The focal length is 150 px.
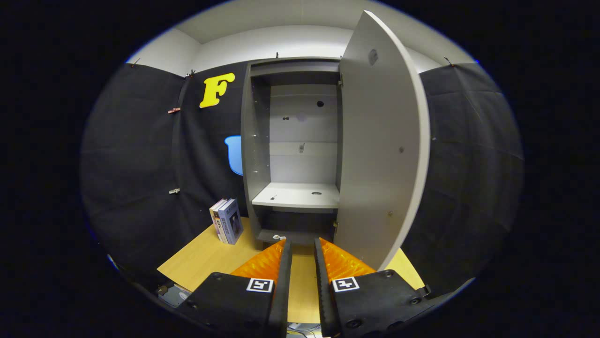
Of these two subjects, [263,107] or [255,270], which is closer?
[255,270]

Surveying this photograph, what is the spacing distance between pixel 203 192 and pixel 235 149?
1.441ft

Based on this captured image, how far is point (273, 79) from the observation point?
529mm

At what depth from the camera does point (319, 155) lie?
0.777 metres

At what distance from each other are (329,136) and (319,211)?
0.470 m

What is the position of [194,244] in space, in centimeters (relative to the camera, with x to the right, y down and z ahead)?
(-60.2, 43.8, 60.5)

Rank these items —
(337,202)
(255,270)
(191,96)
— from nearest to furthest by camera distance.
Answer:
(255,270), (337,202), (191,96)

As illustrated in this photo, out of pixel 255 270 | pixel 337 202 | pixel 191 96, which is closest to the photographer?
pixel 255 270

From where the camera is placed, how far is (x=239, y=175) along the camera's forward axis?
35.59 inches

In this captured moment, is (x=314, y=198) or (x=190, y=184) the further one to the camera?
(x=190, y=184)

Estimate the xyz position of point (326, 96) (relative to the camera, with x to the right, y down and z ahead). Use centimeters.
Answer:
(11.8, -46.5, 69.6)

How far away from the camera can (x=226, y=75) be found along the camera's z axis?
2.426ft

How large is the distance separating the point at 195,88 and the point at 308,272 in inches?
59.36

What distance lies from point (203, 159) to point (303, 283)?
979 millimetres

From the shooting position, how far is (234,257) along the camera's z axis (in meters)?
0.570

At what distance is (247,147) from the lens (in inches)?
20.22

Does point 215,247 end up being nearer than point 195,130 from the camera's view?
Yes

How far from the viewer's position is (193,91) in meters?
0.765

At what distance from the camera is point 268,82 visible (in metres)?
0.575

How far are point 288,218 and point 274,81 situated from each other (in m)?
0.777

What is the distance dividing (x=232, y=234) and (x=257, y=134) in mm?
571

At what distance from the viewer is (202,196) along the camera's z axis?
0.913m

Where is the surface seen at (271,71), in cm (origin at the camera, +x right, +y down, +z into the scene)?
(-11.8, -43.0, 42.6)
